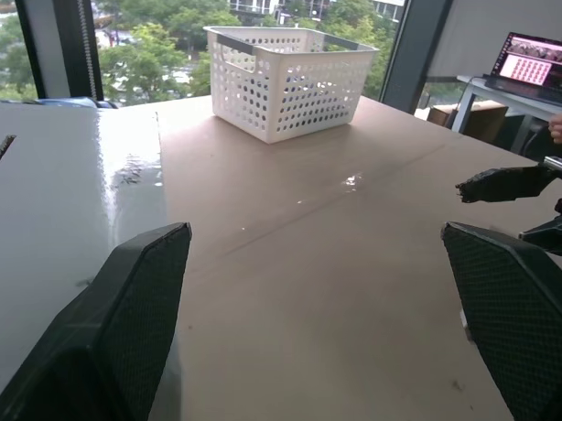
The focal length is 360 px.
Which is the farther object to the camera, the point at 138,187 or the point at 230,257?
the point at 230,257

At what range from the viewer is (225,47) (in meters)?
0.542

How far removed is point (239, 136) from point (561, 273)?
540 mm

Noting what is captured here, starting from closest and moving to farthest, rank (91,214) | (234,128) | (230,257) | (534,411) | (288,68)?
(534,411) → (91,214) → (230,257) → (288,68) → (234,128)

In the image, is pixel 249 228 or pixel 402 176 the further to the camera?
pixel 402 176

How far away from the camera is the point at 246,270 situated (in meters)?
0.323

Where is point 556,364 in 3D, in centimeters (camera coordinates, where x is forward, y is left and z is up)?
(6.0, -4.7, -2.6)

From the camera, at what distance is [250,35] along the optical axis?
605 mm

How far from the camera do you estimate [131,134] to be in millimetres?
191

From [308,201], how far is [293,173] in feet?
0.241

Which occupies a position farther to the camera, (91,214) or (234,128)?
(234,128)

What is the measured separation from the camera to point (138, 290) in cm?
6.7

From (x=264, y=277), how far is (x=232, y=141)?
0.301 metres

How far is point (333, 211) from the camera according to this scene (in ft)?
1.395

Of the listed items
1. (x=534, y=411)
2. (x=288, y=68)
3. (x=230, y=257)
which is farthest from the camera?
(x=288, y=68)

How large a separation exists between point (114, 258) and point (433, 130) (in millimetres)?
796

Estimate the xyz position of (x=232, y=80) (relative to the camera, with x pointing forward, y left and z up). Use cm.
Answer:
(54.9, 7.4, 19.6)

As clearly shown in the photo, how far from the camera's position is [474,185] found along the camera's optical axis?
279 mm

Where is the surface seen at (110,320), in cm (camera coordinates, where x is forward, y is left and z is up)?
(5.9, 2.8, -1.8)

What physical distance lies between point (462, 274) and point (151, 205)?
0.368 ft

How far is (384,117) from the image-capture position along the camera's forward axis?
788mm

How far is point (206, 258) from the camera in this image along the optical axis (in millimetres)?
328

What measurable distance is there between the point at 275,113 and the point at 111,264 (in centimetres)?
47.9
